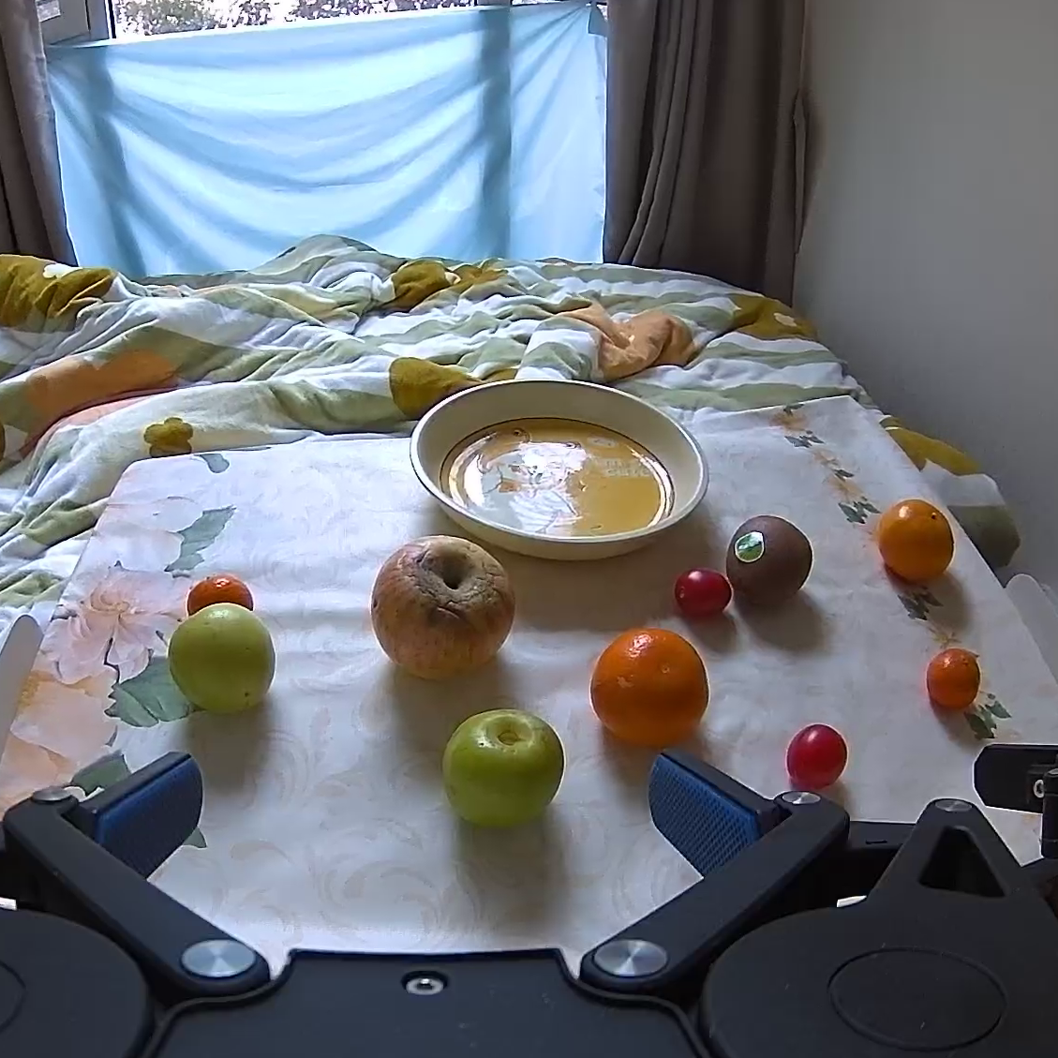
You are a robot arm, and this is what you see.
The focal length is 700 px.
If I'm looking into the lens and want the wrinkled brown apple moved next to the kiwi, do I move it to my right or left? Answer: Left.
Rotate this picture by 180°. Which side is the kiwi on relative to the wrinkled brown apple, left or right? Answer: Left.
